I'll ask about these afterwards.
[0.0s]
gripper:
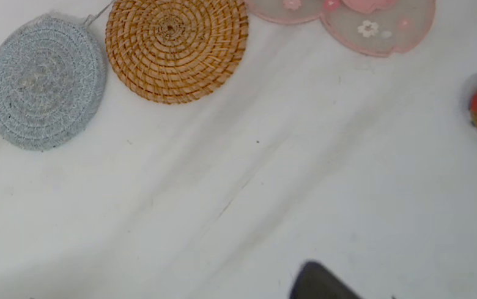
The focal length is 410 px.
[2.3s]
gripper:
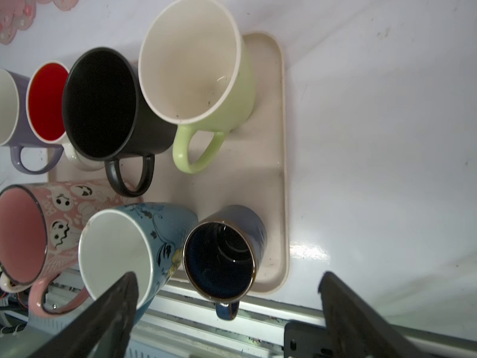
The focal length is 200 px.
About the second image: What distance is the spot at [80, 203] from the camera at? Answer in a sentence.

The distance from the camera to the spot at [80, 203] is 19.6 centimetres.

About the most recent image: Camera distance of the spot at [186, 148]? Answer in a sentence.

The range from the camera to the spot at [186, 148] is 15.4 centimetres.

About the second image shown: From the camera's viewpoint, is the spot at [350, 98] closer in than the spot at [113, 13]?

Yes

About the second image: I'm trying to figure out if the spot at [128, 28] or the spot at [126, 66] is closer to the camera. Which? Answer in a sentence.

Between the spot at [128, 28] and the spot at [126, 66], the one closer to the camera is the spot at [126, 66].

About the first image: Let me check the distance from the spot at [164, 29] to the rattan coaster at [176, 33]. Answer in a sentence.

Taking depth into account, the spot at [164, 29] and the rattan coaster at [176, 33] are 1.0 centimetres apart.

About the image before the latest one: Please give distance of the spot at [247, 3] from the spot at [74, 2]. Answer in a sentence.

The distance from the spot at [247, 3] to the spot at [74, 2] is 14.1 centimetres.

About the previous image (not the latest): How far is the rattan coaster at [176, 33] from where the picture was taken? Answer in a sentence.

The rattan coaster at [176, 33] lies at roughly 30.7 centimetres from the camera.

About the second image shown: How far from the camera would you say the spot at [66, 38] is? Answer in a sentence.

As far as I can tell, the spot at [66, 38] is 30.3 centimetres from the camera.

